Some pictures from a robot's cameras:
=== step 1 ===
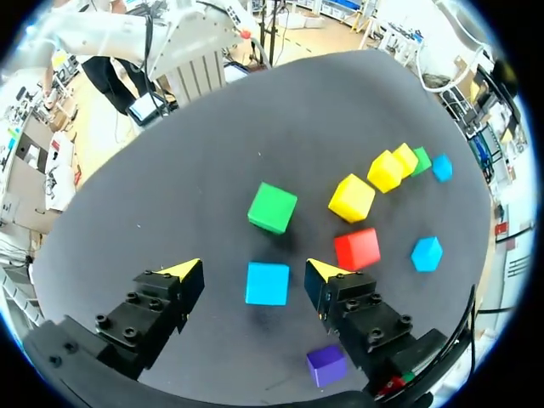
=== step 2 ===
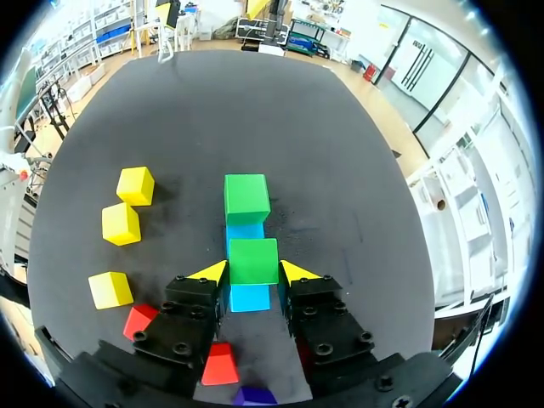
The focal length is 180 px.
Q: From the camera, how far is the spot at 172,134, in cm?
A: Estimated at 21.2 cm.
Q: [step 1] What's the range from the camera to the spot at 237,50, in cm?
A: Somewhere near 134.7 cm.
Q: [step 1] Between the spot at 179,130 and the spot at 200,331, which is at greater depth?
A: The spot at 179,130 sits farther back.
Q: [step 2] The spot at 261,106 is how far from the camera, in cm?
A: That's 27.1 cm.
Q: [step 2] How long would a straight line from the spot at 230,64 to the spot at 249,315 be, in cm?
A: approx 48.2 cm
